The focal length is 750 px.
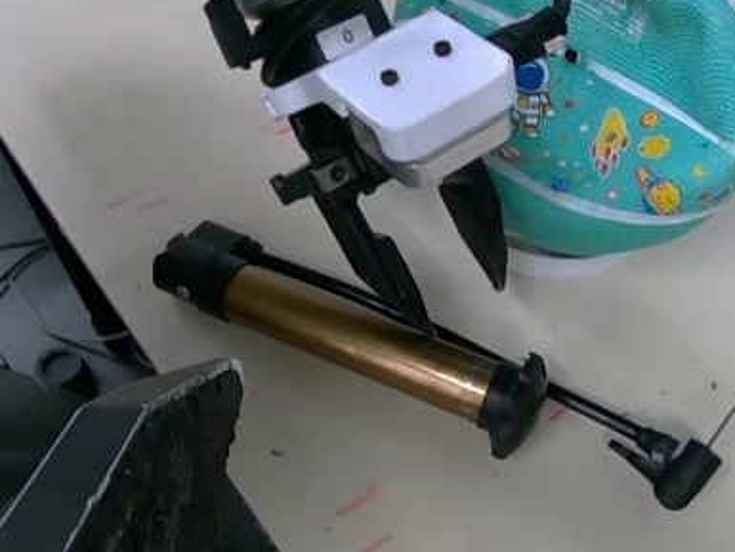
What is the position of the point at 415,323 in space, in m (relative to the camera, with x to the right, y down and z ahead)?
(0.020, 0.020, 0.313)

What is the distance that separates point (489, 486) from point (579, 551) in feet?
0.147

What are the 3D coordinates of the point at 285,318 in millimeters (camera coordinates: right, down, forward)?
(-36, 19, 333)

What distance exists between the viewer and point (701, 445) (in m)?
0.287

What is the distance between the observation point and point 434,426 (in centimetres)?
32.1

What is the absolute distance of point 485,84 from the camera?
21.5 centimetres

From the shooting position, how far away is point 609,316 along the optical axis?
0.354 m

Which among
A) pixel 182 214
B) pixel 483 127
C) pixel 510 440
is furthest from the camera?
pixel 182 214

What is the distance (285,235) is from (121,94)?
0.145 metres

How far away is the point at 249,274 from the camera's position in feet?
1.123

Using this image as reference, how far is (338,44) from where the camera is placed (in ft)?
0.810

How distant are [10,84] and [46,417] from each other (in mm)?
203

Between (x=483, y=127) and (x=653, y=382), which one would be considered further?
(x=653, y=382)

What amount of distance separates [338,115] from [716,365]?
0.215 meters

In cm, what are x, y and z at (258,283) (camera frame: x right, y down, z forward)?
(-4.9, 0.4, 34.0)

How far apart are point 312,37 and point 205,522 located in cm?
19.3

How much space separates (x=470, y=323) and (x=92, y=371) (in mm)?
843

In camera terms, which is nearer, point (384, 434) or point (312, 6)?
point (312, 6)

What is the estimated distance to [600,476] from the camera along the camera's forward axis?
1.004 ft

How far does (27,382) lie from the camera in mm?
494

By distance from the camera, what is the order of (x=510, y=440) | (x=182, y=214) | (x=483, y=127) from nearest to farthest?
1. (x=483, y=127)
2. (x=510, y=440)
3. (x=182, y=214)

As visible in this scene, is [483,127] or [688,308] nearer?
[483,127]

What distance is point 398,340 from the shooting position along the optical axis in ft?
1.048
